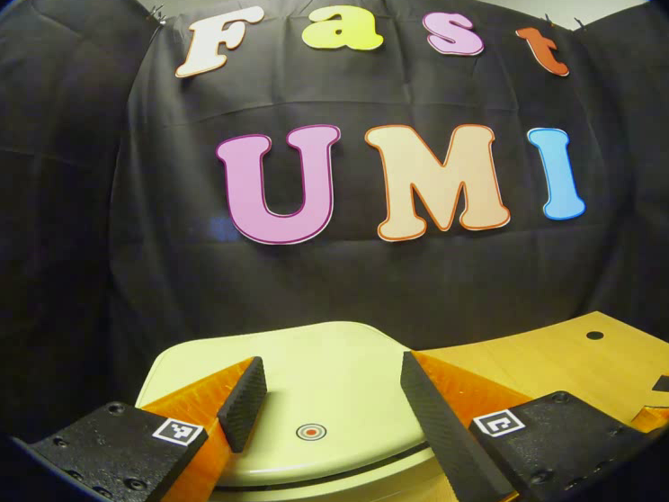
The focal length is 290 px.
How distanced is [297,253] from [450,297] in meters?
0.385

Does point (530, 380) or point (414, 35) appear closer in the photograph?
point (530, 380)

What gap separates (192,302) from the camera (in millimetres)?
681

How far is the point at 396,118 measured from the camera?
1.931ft

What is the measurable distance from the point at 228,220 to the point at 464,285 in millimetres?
589

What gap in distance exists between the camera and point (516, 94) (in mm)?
565

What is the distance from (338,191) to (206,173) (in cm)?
32.5

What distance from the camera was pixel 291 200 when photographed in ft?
2.036

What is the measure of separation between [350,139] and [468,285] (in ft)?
1.573

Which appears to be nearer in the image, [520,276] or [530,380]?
[530,380]

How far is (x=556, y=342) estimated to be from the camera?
1.827 ft

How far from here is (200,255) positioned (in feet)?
2.161

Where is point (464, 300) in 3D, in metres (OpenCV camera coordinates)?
(0.319, 0.143, 0.650)

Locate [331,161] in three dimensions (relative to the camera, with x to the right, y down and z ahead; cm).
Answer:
(-0.6, -22.4, 60.7)

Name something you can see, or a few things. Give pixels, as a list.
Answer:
- table (563, 359)

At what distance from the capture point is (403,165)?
1.978ft

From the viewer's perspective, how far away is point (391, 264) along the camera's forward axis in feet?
2.102
